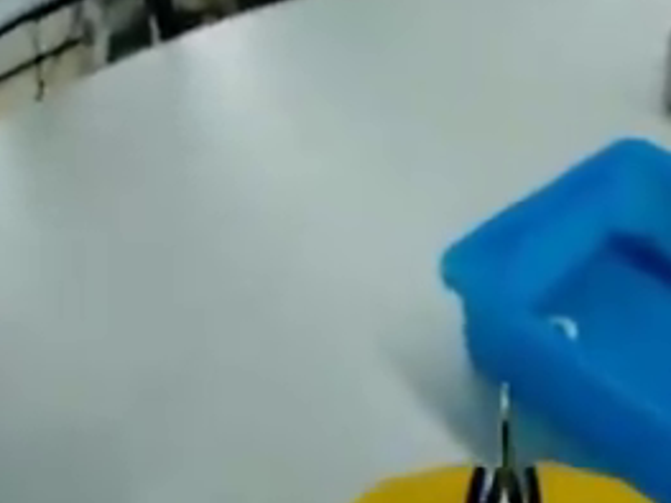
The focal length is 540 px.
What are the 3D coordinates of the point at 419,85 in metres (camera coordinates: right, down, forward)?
(0.064, -0.132, 0.411)

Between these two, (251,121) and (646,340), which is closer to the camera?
(646,340)

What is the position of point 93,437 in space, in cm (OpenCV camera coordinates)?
(-11.6, 8.4, 22.0)

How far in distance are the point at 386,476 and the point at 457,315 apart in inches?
3.21

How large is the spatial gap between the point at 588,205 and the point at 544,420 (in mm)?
99

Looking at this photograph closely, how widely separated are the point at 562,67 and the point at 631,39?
0.370 feet

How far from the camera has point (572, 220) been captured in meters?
0.217

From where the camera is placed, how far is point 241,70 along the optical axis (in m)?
0.505

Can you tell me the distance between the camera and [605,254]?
23.5 cm

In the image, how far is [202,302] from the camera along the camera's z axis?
272 mm

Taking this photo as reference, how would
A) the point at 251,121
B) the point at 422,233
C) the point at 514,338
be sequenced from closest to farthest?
the point at 514,338 < the point at 422,233 < the point at 251,121

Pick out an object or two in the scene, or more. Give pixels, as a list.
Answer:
- tweezers [506,437]

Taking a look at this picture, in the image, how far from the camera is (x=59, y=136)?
18.80 inches

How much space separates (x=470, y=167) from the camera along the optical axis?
1.031ft

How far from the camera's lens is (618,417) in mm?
141

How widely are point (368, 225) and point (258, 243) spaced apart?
0.203 feet

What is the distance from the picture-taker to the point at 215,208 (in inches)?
13.08

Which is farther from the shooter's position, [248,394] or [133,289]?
[133,289]
